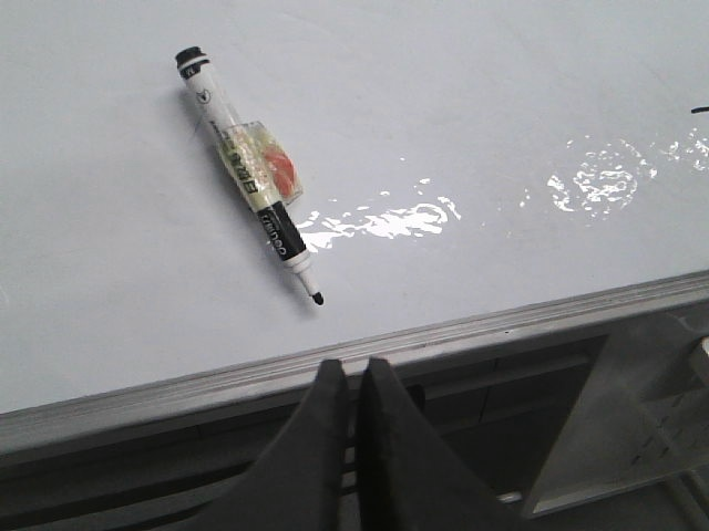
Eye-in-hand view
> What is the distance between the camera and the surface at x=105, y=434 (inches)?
Depth: 10.5in.
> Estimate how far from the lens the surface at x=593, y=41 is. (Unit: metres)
Its depth is about 0.316m.
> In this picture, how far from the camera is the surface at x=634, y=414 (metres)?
0.556m.
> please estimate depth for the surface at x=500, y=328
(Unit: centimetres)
Estimated at 31.3cm.
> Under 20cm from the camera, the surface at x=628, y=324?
no
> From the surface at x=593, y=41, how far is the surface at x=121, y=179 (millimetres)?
Just about 269mm.
